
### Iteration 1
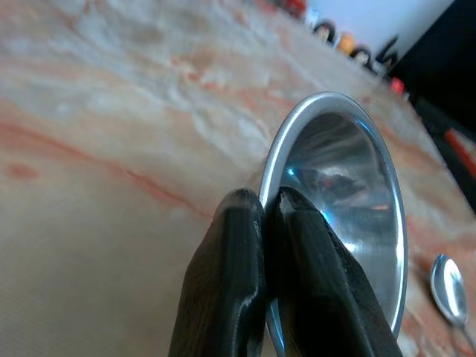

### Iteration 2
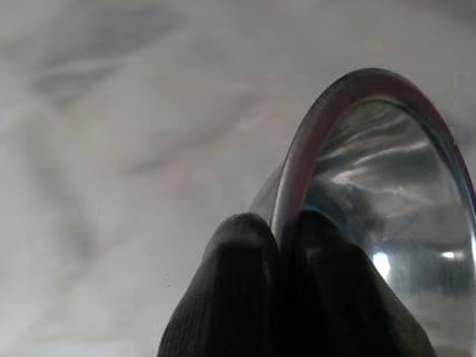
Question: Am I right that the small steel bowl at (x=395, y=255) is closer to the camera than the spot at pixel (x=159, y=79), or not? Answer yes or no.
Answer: yes

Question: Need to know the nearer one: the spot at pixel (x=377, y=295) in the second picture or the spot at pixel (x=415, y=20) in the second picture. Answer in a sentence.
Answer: The closer one is the spot at pixel (x=377, y=295) in the second picture.

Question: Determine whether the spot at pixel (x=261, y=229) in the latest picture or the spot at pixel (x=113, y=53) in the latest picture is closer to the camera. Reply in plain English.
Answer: Going with the spot at pixel (x=261, y=229) in the latest picture.

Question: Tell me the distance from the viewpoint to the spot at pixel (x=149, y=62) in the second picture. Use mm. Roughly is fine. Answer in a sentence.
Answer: It's 797mm away.

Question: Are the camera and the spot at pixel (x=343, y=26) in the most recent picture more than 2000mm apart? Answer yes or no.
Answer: no

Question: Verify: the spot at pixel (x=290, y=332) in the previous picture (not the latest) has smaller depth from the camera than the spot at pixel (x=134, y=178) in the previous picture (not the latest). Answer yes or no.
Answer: yes

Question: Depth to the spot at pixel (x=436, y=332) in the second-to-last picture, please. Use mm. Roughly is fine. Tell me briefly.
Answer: Roughly 213mm.

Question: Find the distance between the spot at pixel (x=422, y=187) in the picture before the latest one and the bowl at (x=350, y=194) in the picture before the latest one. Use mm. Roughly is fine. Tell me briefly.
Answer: Best guess: 300mm.

